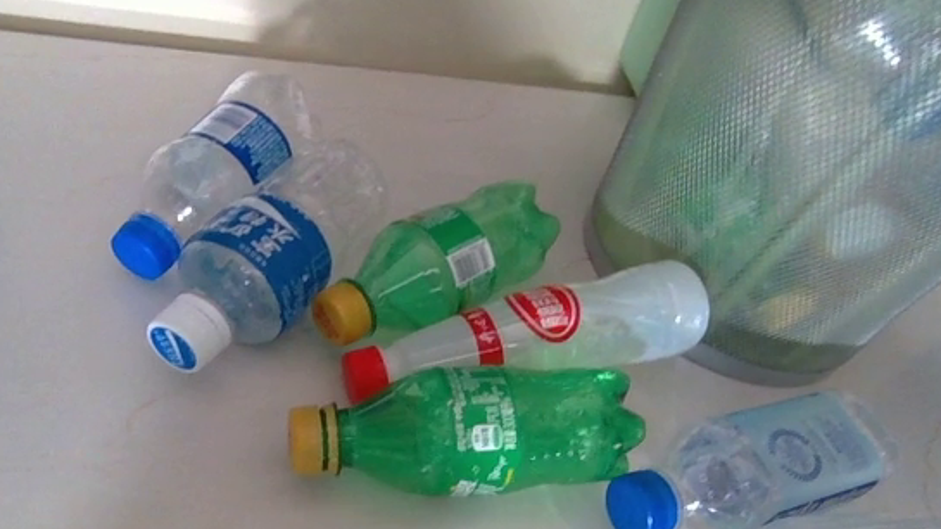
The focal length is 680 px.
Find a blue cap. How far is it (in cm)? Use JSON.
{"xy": [643, 503], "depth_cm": 30.5}
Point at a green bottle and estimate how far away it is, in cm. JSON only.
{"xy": [482, 427], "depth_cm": 28.8}
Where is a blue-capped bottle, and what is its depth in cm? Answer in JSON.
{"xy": [259, 125], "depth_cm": 38.3}
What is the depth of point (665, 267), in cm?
38.6
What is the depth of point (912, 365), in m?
0.499
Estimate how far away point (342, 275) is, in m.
0.363
